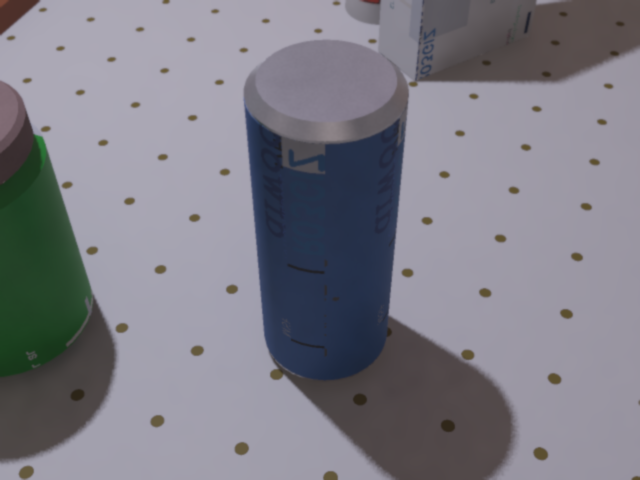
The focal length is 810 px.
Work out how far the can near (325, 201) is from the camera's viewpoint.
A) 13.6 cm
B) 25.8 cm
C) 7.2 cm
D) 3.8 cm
B
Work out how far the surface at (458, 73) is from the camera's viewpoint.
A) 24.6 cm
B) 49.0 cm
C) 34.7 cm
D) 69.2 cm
B
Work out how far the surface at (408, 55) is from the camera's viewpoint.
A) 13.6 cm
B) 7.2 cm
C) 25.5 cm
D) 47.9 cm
D
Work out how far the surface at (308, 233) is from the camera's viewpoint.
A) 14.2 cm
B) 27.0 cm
B
